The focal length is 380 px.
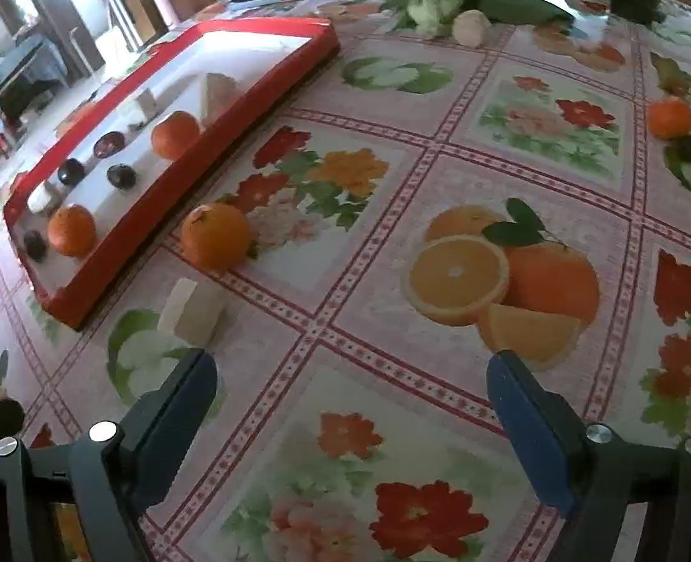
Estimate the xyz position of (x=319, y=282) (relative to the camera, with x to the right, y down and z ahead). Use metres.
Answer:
(-0.012, 0.001, 0.175)

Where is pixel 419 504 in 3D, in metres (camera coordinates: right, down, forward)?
(0.027, 0.082, 0.121)

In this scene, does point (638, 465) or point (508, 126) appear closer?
point (638, 465)

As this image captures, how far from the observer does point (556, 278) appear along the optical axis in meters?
0.15

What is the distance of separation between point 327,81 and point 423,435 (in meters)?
0.24

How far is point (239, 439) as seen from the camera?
0.477 ft

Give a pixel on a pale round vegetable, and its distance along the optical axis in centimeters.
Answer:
(469, 27), 23.4 centimeters

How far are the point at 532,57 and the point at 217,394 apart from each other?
30.6cm

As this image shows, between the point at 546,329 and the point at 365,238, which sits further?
the point at 365,238

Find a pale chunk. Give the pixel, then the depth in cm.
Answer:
[192,311], 16.0 cm

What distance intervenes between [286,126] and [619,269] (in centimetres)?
21.5

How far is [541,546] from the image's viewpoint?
10.1 centimetres

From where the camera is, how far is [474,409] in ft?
0.44

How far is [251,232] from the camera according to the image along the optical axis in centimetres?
19.8

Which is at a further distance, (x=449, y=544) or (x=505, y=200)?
(x=505, y=200)

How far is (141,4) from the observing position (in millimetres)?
1404

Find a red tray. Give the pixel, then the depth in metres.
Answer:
(239, 123), 0.225 metres

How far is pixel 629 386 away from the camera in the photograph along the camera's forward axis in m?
0.12

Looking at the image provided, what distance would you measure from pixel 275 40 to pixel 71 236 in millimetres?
248

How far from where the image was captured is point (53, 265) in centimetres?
22.2
